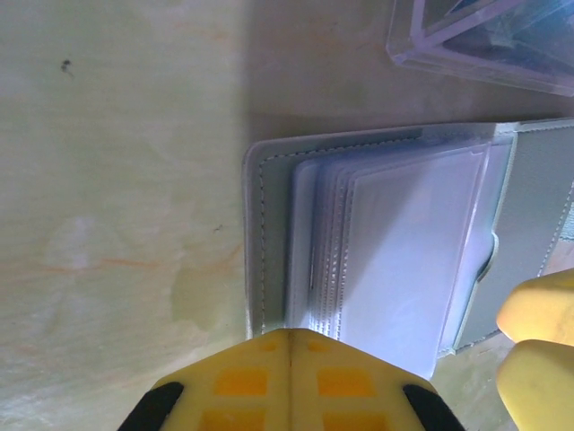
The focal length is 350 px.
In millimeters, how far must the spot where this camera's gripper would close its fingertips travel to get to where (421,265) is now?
46

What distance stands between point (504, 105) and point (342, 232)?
84mm

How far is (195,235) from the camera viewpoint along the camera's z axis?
0.270ft

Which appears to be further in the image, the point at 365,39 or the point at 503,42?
the point at 503,42

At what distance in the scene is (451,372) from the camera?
18.2 centimetres

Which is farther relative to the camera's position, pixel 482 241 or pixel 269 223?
pixel 482 241

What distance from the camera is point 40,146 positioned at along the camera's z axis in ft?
0.20

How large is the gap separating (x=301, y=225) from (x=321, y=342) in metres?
0.03

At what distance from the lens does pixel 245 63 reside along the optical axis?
0.07m

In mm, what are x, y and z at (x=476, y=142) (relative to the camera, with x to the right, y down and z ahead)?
(58, -22, 107)

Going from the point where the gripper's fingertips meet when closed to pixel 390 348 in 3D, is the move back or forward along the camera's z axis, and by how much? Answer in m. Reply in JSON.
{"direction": "forward", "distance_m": 0.022}

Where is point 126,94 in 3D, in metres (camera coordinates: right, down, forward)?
(-0.030, -0.022, 0.065)

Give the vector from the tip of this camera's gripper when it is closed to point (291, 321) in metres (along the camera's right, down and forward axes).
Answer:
(0.000, 0.000, 0.004)

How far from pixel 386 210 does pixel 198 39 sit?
5.9 centimetres

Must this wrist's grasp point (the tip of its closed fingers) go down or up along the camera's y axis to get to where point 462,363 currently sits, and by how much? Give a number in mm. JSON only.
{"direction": "down", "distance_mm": 49}

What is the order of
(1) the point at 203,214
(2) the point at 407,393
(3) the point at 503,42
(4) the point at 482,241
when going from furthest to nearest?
(4) the point at 482,241 > (3) the point at 503,42 > (1) the point at 203,214 > (2) the point at 407,393

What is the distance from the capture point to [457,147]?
3.95 inches

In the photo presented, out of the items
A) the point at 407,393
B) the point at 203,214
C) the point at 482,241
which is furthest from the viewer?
the point at 482,241

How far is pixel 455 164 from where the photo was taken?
10.1 centimetres

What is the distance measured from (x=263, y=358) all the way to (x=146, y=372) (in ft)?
0.12

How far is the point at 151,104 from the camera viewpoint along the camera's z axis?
0.222 ft

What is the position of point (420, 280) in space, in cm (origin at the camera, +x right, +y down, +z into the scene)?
(4.3, 2.1, 11.2)

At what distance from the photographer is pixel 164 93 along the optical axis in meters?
0.07

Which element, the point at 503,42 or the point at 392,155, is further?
the point at 503,42

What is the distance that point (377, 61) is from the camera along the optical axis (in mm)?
90

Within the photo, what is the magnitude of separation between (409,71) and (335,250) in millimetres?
53
